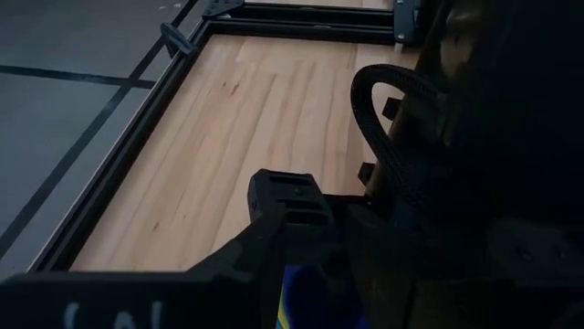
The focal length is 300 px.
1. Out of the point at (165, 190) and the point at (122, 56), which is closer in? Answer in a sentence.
The point at (165, 190) is closer.
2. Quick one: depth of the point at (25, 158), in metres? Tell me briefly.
About 1.513 meters.
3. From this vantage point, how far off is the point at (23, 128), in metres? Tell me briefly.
1.643 meters, roughly.
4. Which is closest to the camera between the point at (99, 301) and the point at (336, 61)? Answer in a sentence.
Pretty sure it's the point at (99, 301).
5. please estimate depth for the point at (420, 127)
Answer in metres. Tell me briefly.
Around 0.130 meters.
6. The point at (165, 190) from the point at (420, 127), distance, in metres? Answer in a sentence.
I get 0.285 meters.
